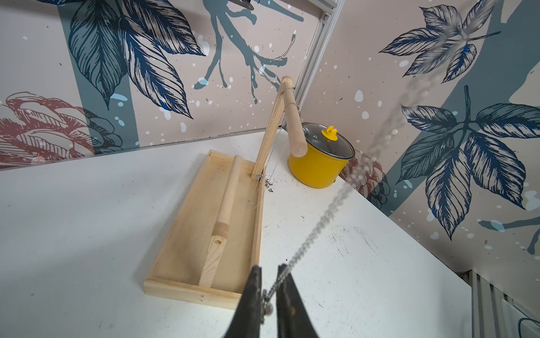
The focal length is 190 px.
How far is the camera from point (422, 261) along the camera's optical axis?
48.2cm

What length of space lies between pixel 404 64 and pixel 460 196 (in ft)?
1.17

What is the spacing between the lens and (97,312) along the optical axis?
0.23 m

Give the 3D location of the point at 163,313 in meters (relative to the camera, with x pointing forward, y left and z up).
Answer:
(0.254, 0.141, -0.186)

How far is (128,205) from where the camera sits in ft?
1.14

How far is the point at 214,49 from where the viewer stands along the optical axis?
488 mm

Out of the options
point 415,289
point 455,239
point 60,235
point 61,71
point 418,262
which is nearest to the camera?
point 60,235

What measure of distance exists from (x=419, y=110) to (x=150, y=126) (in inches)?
27.89

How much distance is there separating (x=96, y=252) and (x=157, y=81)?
13.57 inches

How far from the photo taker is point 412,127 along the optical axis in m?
0.53

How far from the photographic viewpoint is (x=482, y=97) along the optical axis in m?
0.42

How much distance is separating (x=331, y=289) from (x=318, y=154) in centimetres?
28.0

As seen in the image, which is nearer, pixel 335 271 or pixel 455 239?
pixel 335 271

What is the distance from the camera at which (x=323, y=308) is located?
0.32m

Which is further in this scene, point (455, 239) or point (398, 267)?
point (455, 239)

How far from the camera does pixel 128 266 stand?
28.0 cm

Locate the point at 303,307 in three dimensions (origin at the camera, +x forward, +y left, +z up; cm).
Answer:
(6.8, -1.3, -4.8)
